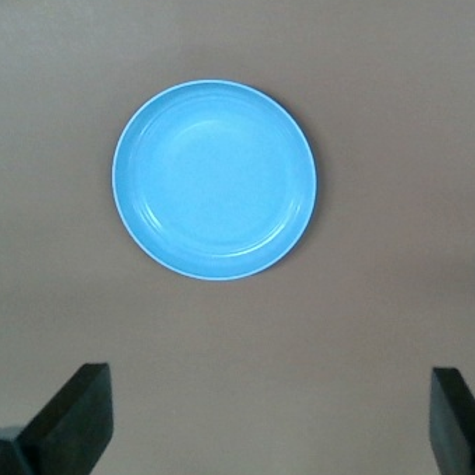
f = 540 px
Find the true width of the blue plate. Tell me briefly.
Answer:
The width across the blue plate works out to 0.201 m.
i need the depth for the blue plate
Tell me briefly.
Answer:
Relative to the camera, the blue plate sits at a depth of 0.545 m.
